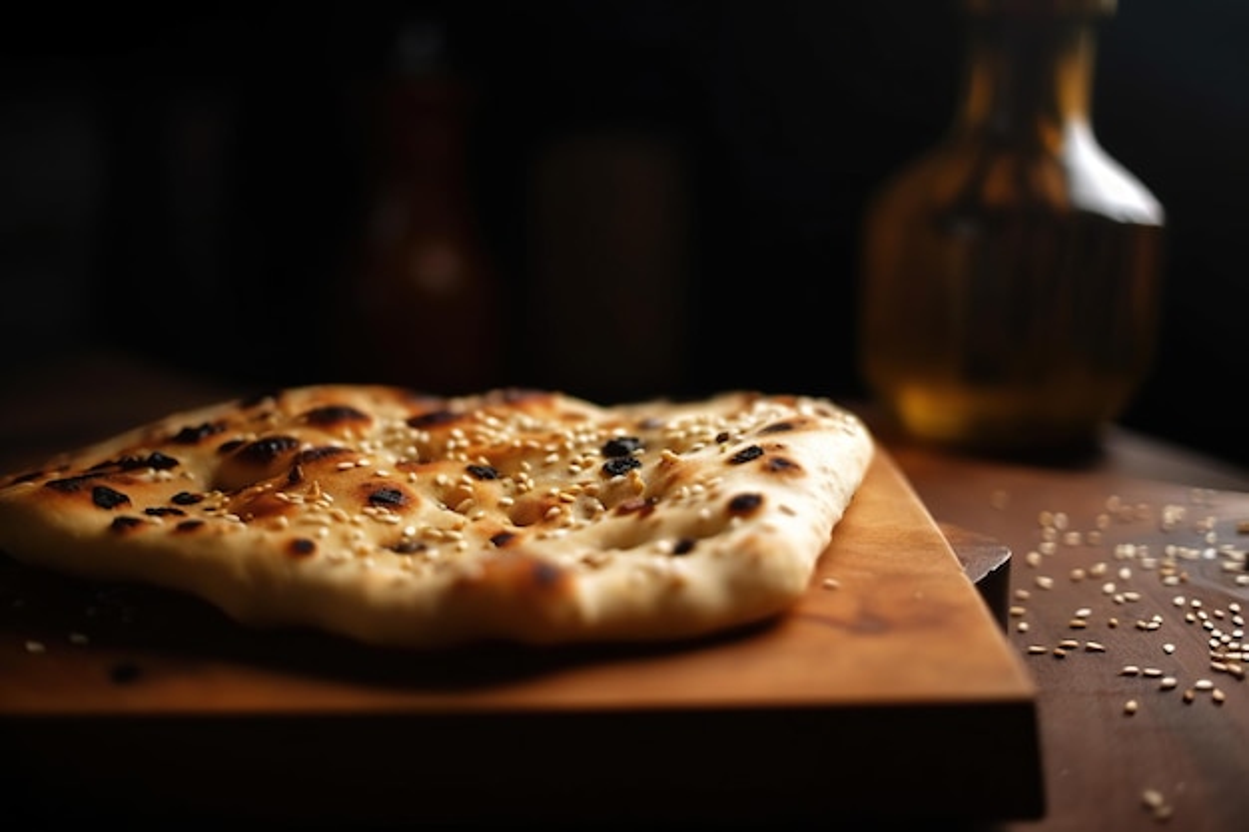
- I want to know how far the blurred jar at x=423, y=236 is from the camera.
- 106.6 cm
